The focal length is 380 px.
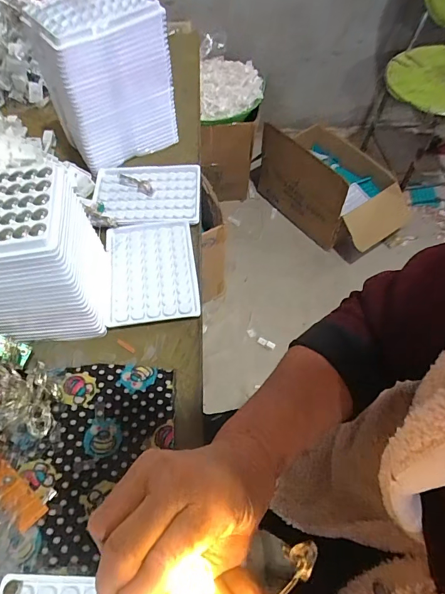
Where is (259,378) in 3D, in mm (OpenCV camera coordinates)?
(108, 242, 1115)

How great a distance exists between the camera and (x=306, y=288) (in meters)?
1.258

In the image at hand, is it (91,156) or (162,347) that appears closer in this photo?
(162,347)

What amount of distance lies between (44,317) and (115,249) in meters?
0.122

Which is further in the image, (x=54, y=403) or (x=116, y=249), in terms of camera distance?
(x=116, y=249)

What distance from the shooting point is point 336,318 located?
367 millimetres

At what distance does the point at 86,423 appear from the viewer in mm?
323

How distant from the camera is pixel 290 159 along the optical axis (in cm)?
120.4

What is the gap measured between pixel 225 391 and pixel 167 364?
2.468 feet

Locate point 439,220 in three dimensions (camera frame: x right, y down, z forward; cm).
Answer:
(78.2, -27.3, 139.2)

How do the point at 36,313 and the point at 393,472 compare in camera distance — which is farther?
the point at 36,313

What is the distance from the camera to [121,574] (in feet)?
0.598

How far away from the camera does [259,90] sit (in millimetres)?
1269

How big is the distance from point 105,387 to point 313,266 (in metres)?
1.064

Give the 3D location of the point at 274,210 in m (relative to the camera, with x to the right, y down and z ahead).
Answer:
(0.196, -0.321, 1.442)

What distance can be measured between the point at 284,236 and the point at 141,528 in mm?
1268

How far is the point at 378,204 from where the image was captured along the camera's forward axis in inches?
49.55

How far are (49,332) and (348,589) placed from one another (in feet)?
1.201

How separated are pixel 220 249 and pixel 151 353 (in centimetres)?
92.8

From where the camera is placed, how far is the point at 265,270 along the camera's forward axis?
1277 mm

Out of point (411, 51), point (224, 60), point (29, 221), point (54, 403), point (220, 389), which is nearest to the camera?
point (29, 221)

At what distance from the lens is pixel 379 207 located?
127.4cm

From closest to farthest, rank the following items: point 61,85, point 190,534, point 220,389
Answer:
1. point 190,534
2. point 61,85
3. point 220,389
